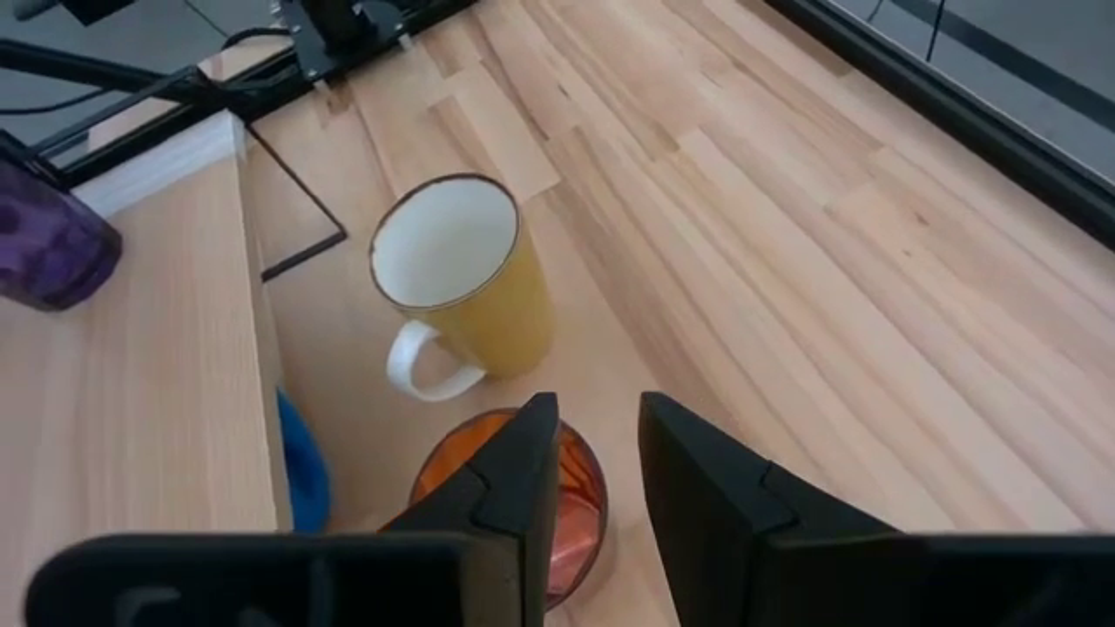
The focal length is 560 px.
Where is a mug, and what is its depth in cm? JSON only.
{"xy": [459, 279], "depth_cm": 31.6}
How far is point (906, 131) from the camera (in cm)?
42.3
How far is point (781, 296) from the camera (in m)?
0.38
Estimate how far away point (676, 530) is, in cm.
8.4
